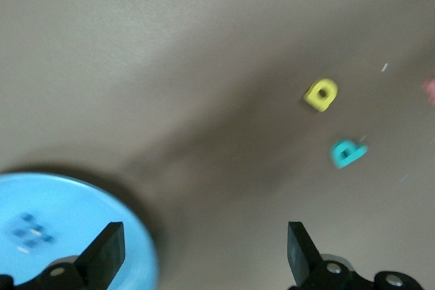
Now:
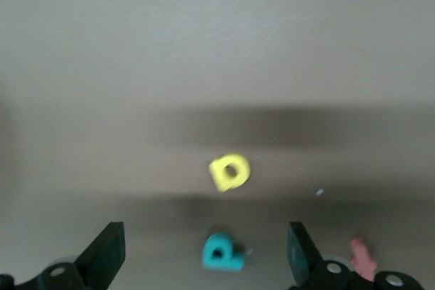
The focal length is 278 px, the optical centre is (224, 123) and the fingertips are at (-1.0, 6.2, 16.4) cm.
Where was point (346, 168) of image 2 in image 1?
[394, 36]
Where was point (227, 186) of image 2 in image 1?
[326, 104]
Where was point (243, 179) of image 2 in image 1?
[335, 92]
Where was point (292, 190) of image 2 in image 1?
[368, 77]
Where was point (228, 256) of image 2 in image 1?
[354, 150]
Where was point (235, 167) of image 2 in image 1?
[324, 88]
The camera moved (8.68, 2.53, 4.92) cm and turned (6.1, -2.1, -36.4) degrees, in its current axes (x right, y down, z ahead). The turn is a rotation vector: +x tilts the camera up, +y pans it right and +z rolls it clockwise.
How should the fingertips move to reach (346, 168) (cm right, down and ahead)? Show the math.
Match in image 1: (394, 36)
Lens distortion: small
Corrected for the turn = (394, 36) rotated by (-6.1, 2.1, 36.4) degrees = (417, 186)
Shift in x = 417 - 346 = 71 px
Pixels from centre = 417 - 224 = 193 px
Depth = (focal length × move right - pixels from centre × move ahead) / shift = (278 × 8.68 - 193 × 4.92) / 71 = (2413.04 - 949.56) / 71 = 1463.48 / 71 = 20.6 cm
Right of the camera = (x - centre x) × depth / focal length = (346 - 224) × 20.6 / 278 = 9.0 cm
Down from the camera = (y - centre y) × depth / focal length = (168 - 123) × 20.6 / 278 = 3.3 cm
Offset = (right, down, depth) - fingertips = (9.0, 3.3, 20.6) - (-1.0, 6.2, 16.4) = (10.0, -2.9, 4.2) cm
Is that point where the fingertips would close? no
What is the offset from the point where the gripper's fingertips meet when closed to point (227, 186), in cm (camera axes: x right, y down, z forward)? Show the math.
Match in image 1: (326, 104)
Lens distortion: small
Corrected for the turn = (326, 104) rotated by (-6.1, 2.1, 36.4) degrees = (320, 201)
Shift in x = 320 - 227 = 93 px
Pixels from centre = 320 - 224 = 96 px
Depth = (focal length × move right - pixels from centre × move ahead) / shift = (278 × 8.68 - 96 × 4.92) / 93 = (2413.04 - 472.32) / 93 = 1940.72 / 93 = 20.9 cm
Right of the camera = (x - centre x) × depth / focal length = (227 - 224) × 20.9 / 278 = 0.2 cm
Down from the camera = (y - centre y) × depth / focal length = (186 - 123) × 20.9 / 278 = 4.7 cm
Offset = (right, down, depth) - fingertips = (0.2, 4.7, 20.9) - (-1.0, 6.2, 16.4) = (1.2, -1.5, 4.5) cm
Is that point where the fingertips would close? no
